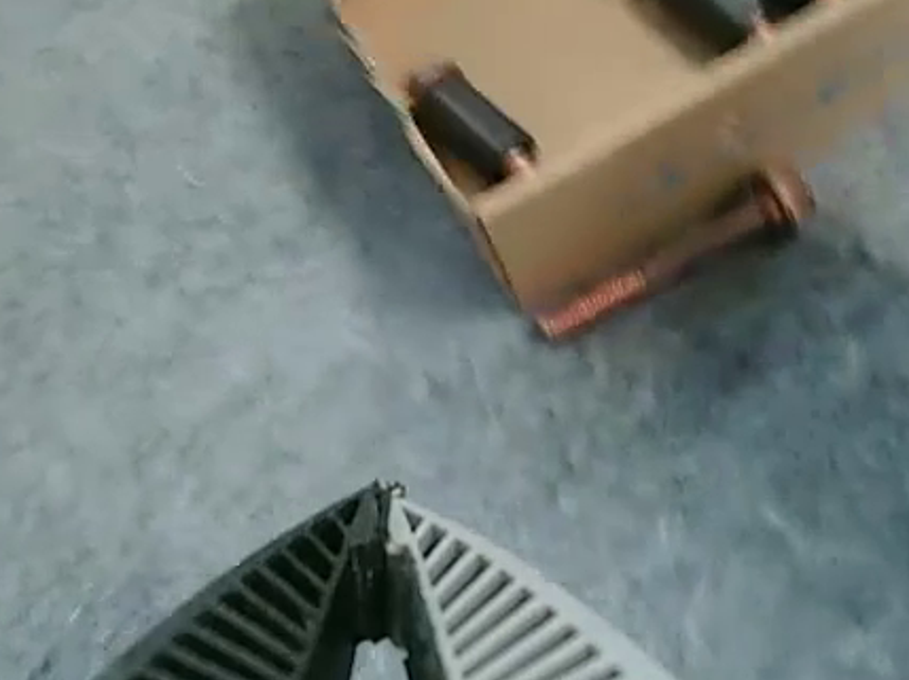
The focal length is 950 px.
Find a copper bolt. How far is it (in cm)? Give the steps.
Location: (778, 202)
Edges: (565, 337), (806, 184)
Span in pixels = √((806 − 565)² + (337 − 184)²) = 285 px
Physical span ≈ 7.0 cm
Distance from the camera = focal length × physical span ÷ span in pixels = 950 × 7.0 ÷ 285 = 23.3 cm
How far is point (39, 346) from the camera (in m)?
0.307
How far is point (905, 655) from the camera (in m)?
0.201
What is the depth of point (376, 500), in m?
0.131
